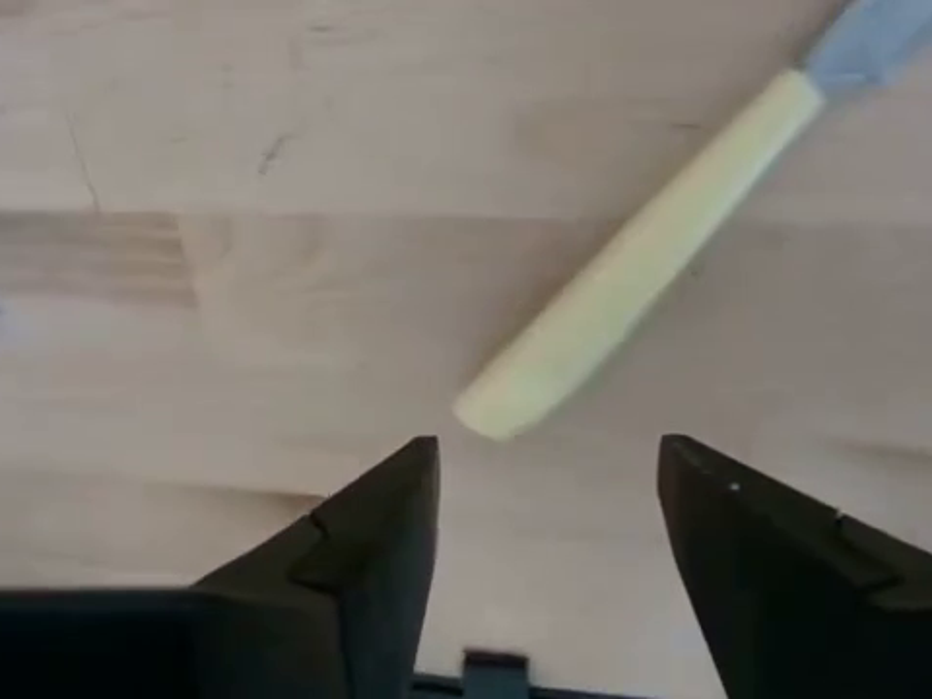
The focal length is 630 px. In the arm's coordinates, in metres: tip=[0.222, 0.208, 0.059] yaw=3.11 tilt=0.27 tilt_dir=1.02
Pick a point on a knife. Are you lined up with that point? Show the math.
Knife: at (602, 311)
Going straight down, the gripper lands at: (560, 314)
Gap right in the image ≈ 0.010 m
Gap up in the image ≈ 0.001 m
Image right, in the arm's axes = (cos(yaw), sin(yaw)) = (cos(3.11), sin(3.11)) = (-1.000, 0.032)
Image up, in the arm's axes = (-sin(yaw), cos(yaw)) = (-0.032, -1.000)
Move = gap right × image right + gap up × image up = 0.010 × (-1.000, 0.032) + 0.001 × (-0.032, -1.000) = (-0.010, -0.001) m
New position = tip + move = (0.222, 0.208) + (-0.010, -0.001) = (0.212, 0.207) m
Length of the move = √((-0.010)² + (-0.001)²) = 0.010 m
Lined up (within 0.02 m)? 0.010 < 0.02, so yes
